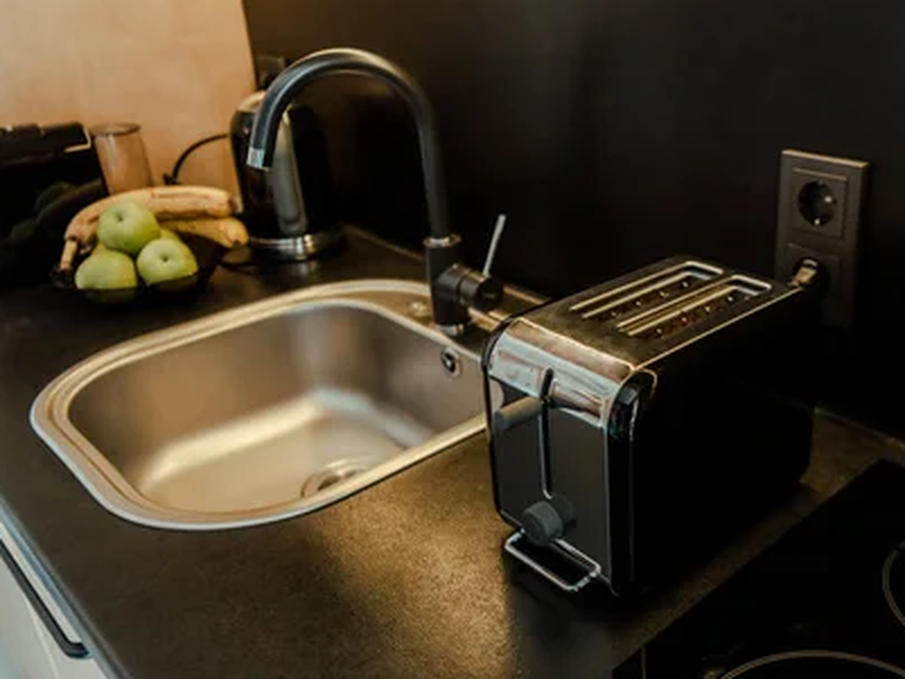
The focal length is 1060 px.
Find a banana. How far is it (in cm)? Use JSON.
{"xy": [152, 201], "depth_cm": 120.8}
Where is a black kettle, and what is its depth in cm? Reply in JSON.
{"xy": [287, 186], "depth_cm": 124.2}
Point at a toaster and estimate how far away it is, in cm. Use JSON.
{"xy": [646, 420], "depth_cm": 65.3}
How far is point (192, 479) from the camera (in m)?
1.079
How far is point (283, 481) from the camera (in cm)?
110.3
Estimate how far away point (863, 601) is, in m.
0.731
